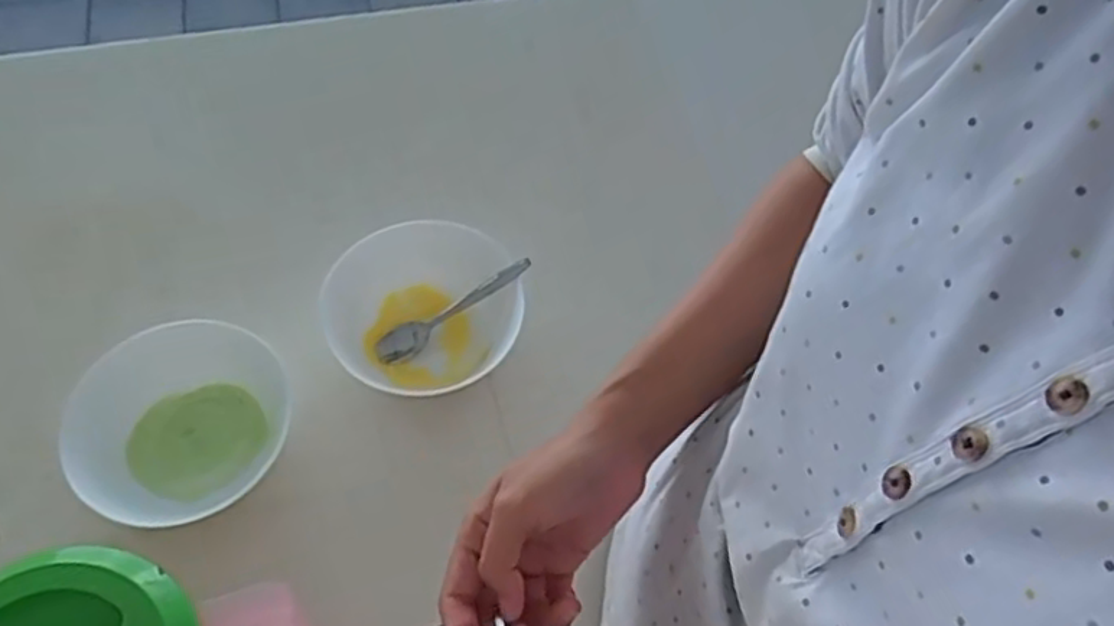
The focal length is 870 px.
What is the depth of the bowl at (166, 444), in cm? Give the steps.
Edge pixels: (61, 424), (290, 424)
Real size across the line of sight ≈ 15.6 cm
Apparent size = 290 − 61 = 229 px
Depth = focal length × real size ÷ apparent size = 870 × 15.6 ÷ 229 = 59.3 cm
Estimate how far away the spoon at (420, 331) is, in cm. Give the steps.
Edge pixels: (374, 349), (529, 266)
Real size across the line of sight ≈ 13.2 cm
Apparent size = √((529 − 374)² + (349 − 266)²) = 176 px
Depth = focal length × real size ÷ apparent size = 870 × 13.2 ÷ 176 = 65.2 cm
